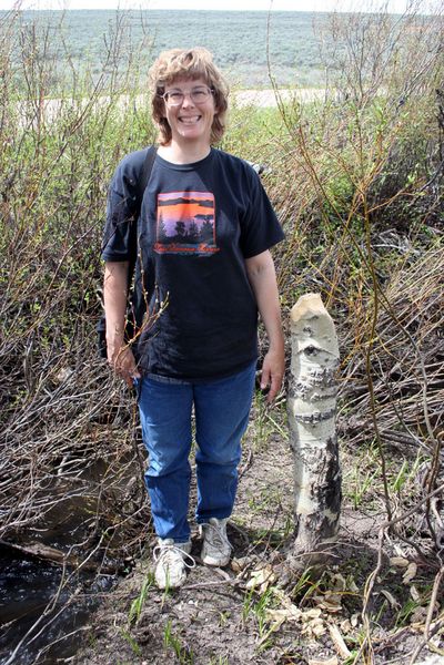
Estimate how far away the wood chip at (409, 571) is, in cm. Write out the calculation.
Edges: (415, 562), (404, 584)
True size ≈ 9.3 cm
Apparent size = √((415 − 404)² + (584 − 562)²) = 25 px
Focal length ≈ 690 px
Distance from the camera = focal length × true size / apparent size = 690 × 9.3 / 25 = 256.7 cm
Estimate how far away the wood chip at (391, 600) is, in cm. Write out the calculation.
Edges: (382, 589), (398, 609)
True size ≈ 9.3 cm
Apparent size = √((398 − 382)² + (609 − 589)²) = 26 px
Distance from the camera = focal length × true size / apparent size = 690 × 9.3 / 26 = 246.8 cm
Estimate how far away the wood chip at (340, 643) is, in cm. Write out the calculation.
Edges: (329, 623), (347, 658)
True size ≈ 13.5 cm
Apparent size = √((347 − 329)² + (658 − 623)²) = 39 px
Distance from the camera = focal length × true size / apparent size = 690 × 13.5 / 39 = 238.8 cm
